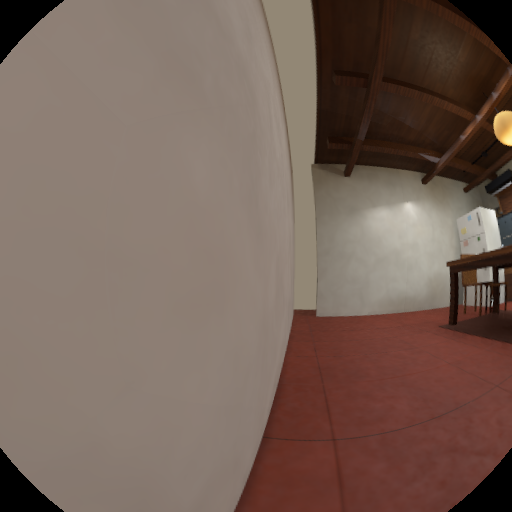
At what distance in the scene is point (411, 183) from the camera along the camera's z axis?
10.566 ft

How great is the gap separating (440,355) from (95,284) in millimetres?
1757

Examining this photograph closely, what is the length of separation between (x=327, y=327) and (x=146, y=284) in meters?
2.64

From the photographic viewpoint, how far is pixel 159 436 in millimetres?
77

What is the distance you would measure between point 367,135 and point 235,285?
3893mm

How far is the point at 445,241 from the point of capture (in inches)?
111.92

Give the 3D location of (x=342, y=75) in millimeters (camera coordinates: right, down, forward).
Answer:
(1061, -2213, 1444)

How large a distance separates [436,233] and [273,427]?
477.3cm

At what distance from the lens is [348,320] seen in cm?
274.3

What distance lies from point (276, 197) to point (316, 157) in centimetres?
364.0

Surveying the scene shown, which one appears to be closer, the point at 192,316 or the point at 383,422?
the point at 192,316

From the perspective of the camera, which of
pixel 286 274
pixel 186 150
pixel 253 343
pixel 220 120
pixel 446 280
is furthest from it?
pixel 446 280

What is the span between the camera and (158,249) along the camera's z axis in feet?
0.35

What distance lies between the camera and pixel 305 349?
4.883 feet

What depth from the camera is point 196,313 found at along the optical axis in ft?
0.49

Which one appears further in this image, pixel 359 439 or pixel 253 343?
pixel 359 439

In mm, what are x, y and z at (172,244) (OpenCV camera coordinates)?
(-55, -8, 119)

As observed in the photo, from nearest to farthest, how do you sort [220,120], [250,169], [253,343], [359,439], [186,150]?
[186,150] < [220,120] < [250,169] < [253,343] < [359,439]

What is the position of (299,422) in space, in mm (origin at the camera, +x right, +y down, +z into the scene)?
(169, 646, 537)

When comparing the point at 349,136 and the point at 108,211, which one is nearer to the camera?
the point at 108,211

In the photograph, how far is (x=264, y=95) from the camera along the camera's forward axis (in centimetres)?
49.4

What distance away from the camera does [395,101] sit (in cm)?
170.0

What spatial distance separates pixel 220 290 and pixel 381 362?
1407 millimetres
